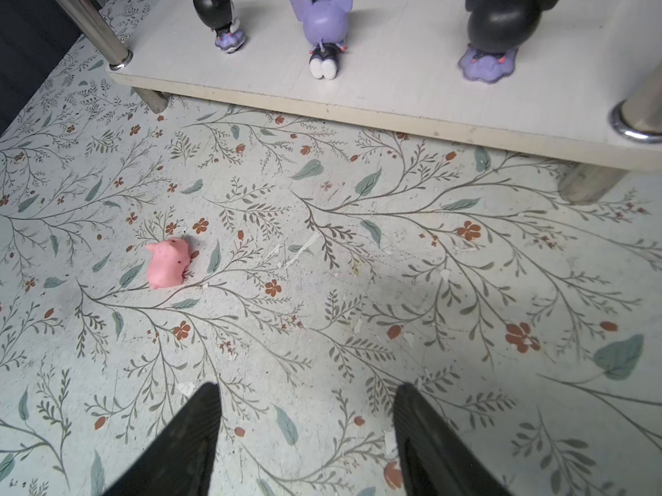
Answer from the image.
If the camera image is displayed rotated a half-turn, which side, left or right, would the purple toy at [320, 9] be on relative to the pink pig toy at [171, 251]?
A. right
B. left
B
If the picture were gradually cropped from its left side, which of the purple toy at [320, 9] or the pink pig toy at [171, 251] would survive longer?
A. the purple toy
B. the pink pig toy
A
